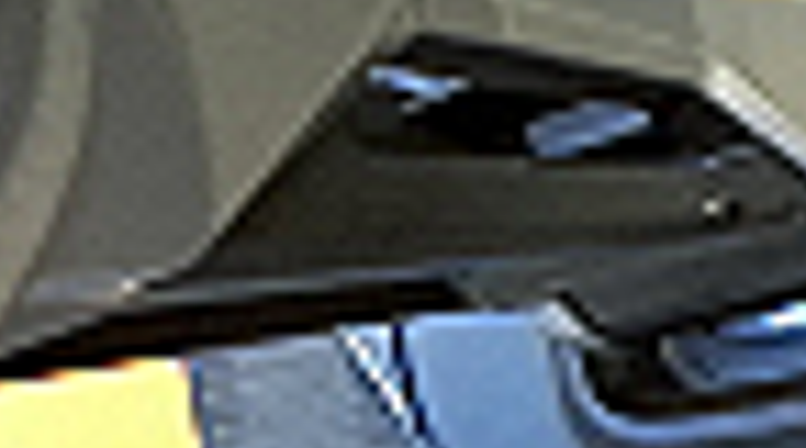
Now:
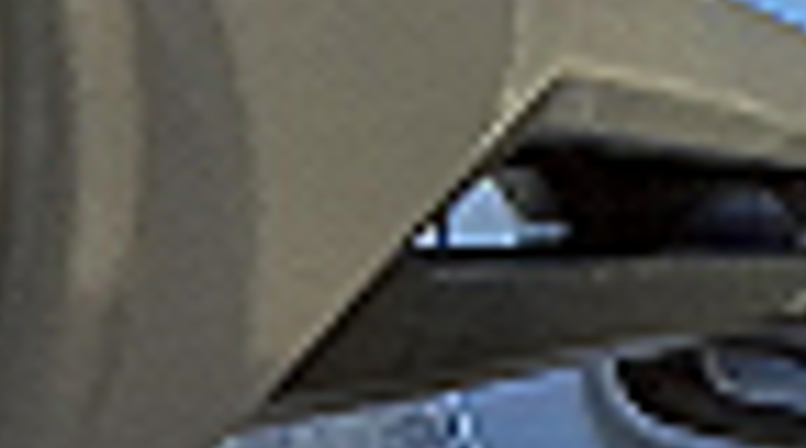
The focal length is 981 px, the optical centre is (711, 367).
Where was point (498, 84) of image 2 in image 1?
out of view
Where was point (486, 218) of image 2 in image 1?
hidden
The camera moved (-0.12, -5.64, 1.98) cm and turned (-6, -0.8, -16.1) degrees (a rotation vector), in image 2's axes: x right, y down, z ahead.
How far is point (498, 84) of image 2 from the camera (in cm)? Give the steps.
Match in image 1: out of view, so can't triangulate
Depth by eye ≈ 14.8 cm
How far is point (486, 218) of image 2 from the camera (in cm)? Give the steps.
Match in image 1: hidden, so can't triangulate
Depth by eye ≈ 51.6 cm
